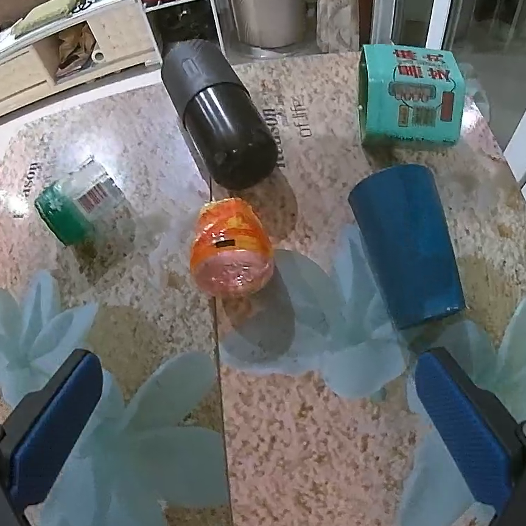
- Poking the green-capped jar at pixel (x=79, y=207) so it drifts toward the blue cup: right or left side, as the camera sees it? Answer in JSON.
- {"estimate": "left"}
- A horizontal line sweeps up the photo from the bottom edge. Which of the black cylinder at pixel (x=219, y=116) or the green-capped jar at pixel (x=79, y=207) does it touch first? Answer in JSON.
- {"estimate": "the green-capped jar"}
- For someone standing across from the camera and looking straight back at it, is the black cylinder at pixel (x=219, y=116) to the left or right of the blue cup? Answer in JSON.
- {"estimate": "right"}
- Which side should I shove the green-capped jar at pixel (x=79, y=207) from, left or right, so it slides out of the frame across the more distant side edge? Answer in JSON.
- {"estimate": "left"}
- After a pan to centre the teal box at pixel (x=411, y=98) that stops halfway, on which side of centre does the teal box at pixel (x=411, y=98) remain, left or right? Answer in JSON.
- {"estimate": "right"}
